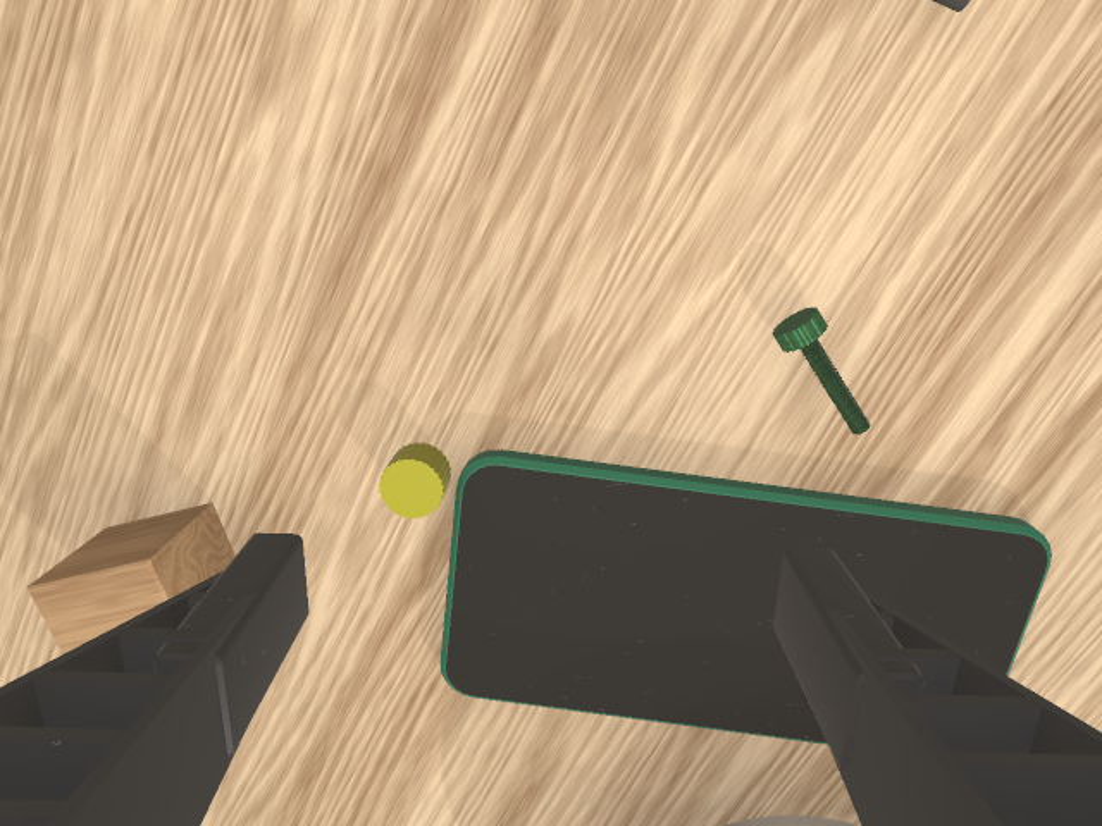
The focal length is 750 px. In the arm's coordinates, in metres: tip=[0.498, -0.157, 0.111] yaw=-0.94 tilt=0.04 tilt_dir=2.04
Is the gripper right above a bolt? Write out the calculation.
Bolt: pixel (823, 369)
Going straight down, the gripper lands at: (561, 402)
Offset right in the picture ≈ 0.064 m
Offset up in the picture ≈ 0.014 m
Picture right, in the arm's axes = (cos(yaw), sin(yaw)) = (cos(-0.94), sin(-0.94)) = (0.590, -0.808)
Picture up, in the arm's axes = (-sin(yaw), cos(yaw)) = (0.808, 0.590)
Move = offset right × picture right + offset up × picture up = 0.064 × (0.590, -0.808) + 0.014 × (0.808, 0.590) = (0.049, -0.043) m
Goal = tip + move = (0.498, -0.157) + (0.049, -0.043) = (0.547, -0.200) m
Length of the move = √(0.049² + (-0.043)²) = 0.065 m
Lined up (within 0.02 m)? 0.065 ≥ 0.02, so no
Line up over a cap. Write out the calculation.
Cap: pixel (415, 480)
Going straight down, the gripper lands at: (561, 402)
Offset right in the picture ≈ -0.036 m
Offset up in the picture ≈ -0.019 m
Picture right, in the arm's axes = (cos(yaw), sin(yaw)) = (cos(-0.94), sin(-0.94)) = (0.590, -0.808)
Picture up, in the arm's axes = (-sin(yaw), cos(yaw)) = (0.808, 0.590)
Move = offset right × picture right + offset up × picture up = -0.036 × (0.590, -0.808) + (-0.019) × (0.808, 0.590) = (-0.037, 0.018) m
Goal = tip + move = (0.498, -0.157) + (-0.037, 0.018) = (0.461, -0.139) m
Length of the move = √((-0.037)² + 0.018²) = 0.041 m
Lined up before moving (within 0.02 m)? 0.041 ≥ 0.02, so no
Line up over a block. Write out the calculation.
Block: pixel (130, 572)
Going straight down, the gripper lands at: (561, 402)
Offset right in the picture ≈ -0.101 m
Offset up in the picture ≈ -0.036 m
Picture right, in the arm's axes = (cos(yaw), sin(yaw)) = (cos(-0.94), sin(-0.94)) = (0.590, -0.808)
Picture up, in the arm's axes = (-sin(yaw), cos(yaw)) = (0.808, 0.590)
Move = offset right × picture right + offset up × picture up = -0.101 × (0.590, -0.808) + (-0.036) × (0.808, 0.590) = (-0.089, 0.060) m
Goal = tip + move = (0.498, -0.157) + (-0.089, 0.060) = (0.409, -0.097) m
Length of the move = √((-0.089)² + 0.060²) = 0.107 m
Lined up before moving (within 0.02 m)? 0.107 ≥ 0.02, so no
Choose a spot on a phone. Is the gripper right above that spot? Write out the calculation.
Phone: pixel (696, 587)
Going straight down, the gripper lands at: (561, 402)
Offset right in the picture ≈ 0.039 m
Offset up in the picture ≈ -0.048 m
Picture right, in the arm's axes = (cos(yaw), sin(yaw)) = (cos(-0.94), sin(-0.94)) = (0.590, -0.808)
Picture up, in the arm's axes = (-sin(yaw), cos(yaw)) = (0.808, 0.590)
Move = offset right × picture right + offset up × picture up = 0.039 × (0.590, -0.808) + (-0.048) × (0.808, 0.590) = (-0.016, -0.060) m
Goal = tip + move = (0.498, -0.157) + (-0.016, -0.060) = (0.482, -0.217) m
Length of the move = √((-0.016)² + (-0.060)²) = 0.062 m
Lined up (within 0.02 m)? 0.062 ≥ 0.02, so no
